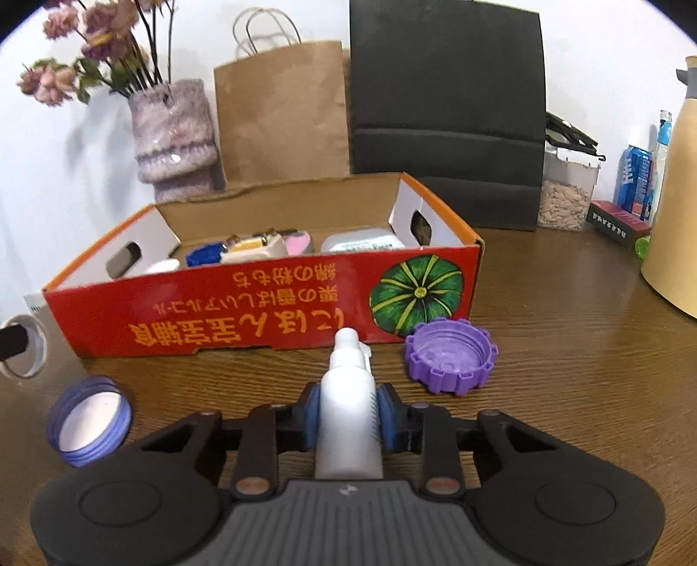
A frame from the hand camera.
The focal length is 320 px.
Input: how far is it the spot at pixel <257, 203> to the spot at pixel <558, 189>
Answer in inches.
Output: roughly 16 in
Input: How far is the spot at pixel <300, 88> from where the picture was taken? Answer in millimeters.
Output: roughly 365 mm
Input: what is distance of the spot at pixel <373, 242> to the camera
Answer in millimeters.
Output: roughly 250 mm
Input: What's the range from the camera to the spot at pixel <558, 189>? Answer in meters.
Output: roughly 0.37 m
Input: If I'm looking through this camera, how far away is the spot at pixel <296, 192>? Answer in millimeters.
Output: roughly 371 mm
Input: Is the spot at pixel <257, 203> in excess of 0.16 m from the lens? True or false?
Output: true
